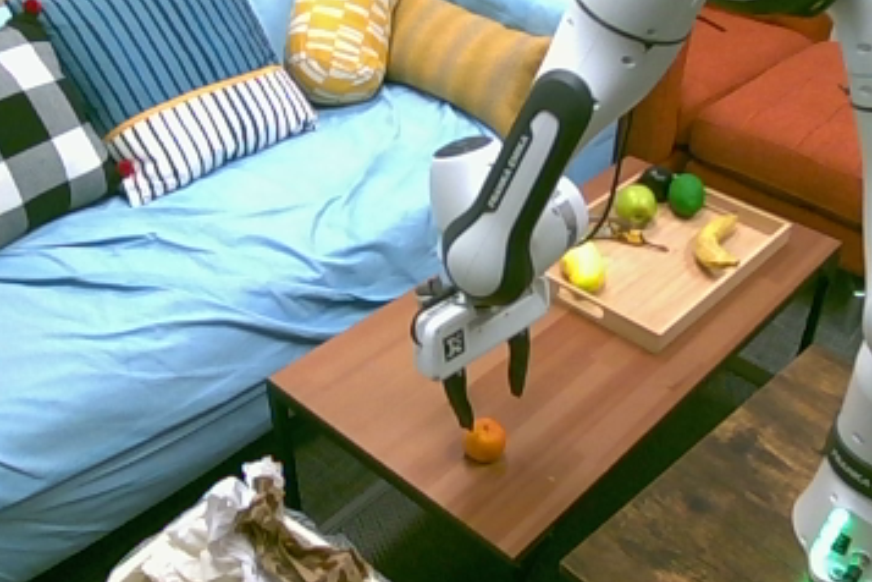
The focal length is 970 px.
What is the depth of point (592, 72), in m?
0.850
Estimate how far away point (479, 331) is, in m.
1.123
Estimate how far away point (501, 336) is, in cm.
115.2
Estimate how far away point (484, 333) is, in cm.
113.0
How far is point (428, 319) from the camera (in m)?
1.078
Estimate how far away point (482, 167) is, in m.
1.025
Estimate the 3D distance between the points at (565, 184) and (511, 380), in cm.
31.2
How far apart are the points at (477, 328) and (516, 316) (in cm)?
6.5
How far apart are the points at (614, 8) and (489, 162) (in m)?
0.246
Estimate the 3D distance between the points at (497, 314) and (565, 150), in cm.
31.7
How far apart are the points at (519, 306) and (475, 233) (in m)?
0.245
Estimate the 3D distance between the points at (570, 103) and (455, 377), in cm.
39.9
